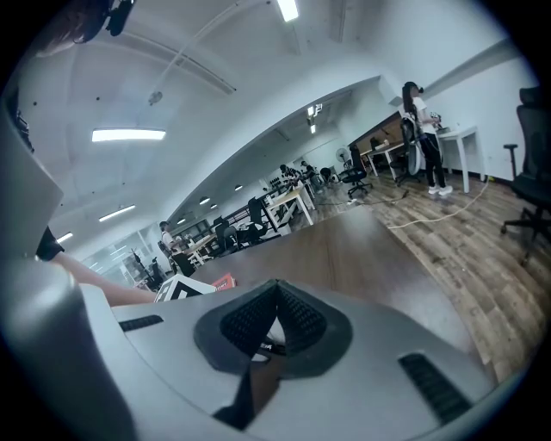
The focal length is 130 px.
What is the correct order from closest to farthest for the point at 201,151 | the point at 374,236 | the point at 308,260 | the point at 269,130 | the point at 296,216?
1. the point at 374,236
2. the point at 308,260
3. the point at 269,130
4. the point at 201,151
5. the point at 296,216

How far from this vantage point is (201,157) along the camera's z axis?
2.90 metres

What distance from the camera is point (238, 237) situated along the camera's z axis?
2497 millimetres

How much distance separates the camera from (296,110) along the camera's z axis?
6.624 feet

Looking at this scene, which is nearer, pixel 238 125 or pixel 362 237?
pixel 362 237

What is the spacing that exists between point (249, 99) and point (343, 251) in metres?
3.17

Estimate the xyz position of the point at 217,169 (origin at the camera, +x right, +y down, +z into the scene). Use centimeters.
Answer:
(-146.3, -117.0, 294.7)

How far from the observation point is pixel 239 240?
248.5 cm

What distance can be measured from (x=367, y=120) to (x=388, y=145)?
128.2cm

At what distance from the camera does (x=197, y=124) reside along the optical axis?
2.53m

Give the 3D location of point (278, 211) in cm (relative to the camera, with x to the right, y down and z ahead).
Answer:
(5.8, -16.6, 414.0)

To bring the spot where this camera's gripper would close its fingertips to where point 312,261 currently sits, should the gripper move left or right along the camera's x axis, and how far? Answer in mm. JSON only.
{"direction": "right", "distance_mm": 113}

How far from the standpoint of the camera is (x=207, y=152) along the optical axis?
2816mm

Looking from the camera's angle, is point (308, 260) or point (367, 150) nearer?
point (308, 260)

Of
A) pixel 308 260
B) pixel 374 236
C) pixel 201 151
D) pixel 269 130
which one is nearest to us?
pixel 374 236

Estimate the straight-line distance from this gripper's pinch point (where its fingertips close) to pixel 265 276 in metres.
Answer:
0.35

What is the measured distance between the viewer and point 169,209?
12.931 feet

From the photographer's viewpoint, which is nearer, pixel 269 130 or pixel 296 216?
pixel 269 130

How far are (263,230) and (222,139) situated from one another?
7.382 ft

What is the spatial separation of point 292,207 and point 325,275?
13.885 feet

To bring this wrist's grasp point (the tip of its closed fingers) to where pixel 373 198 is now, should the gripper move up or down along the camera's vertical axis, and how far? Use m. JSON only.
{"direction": "up", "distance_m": 0.411}

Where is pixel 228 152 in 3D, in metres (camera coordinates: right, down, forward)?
(-1.088, -1.443, 2.676)

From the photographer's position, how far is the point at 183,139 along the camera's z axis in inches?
108.53

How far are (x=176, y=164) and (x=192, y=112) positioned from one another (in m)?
1.68

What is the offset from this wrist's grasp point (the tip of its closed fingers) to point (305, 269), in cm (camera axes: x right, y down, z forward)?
(8.8, 9.7, 24.6)

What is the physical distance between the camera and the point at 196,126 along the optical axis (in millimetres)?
2561

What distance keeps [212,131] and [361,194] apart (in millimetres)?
3837
